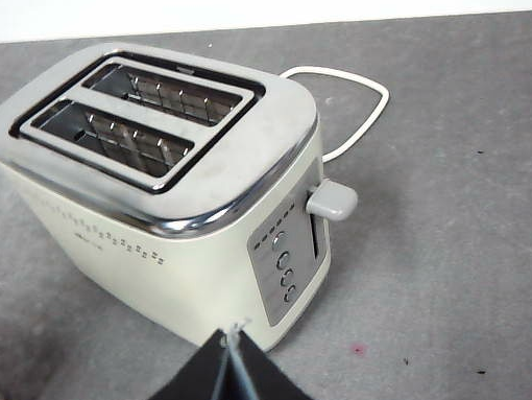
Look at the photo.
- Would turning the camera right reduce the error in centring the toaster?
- no
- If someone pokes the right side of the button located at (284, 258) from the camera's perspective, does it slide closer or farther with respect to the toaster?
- closer
